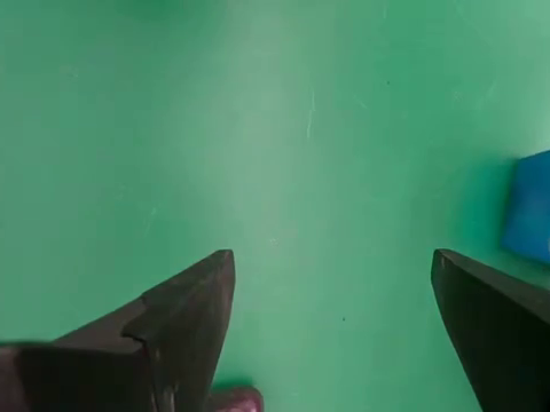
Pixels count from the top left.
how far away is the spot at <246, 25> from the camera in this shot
33.8 centimetres.
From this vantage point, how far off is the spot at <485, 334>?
8.1 centimetres.
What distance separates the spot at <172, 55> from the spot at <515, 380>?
32.8 centimetres.
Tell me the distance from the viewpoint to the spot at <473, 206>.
39.5 centimetres.
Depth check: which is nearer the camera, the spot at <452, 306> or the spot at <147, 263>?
The spot at <452, 306>.
